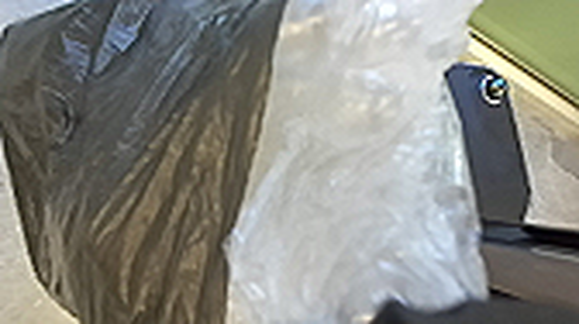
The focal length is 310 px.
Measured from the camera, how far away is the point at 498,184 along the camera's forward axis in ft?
1.748

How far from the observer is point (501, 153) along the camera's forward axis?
556 mm

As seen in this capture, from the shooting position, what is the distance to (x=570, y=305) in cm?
17.9

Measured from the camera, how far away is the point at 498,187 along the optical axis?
20.89 inches

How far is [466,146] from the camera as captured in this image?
1.761 feet

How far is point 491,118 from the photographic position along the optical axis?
56.9 centimetres

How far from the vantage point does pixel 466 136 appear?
1.795ft

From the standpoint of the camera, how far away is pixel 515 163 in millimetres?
558

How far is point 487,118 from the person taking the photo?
0.567m
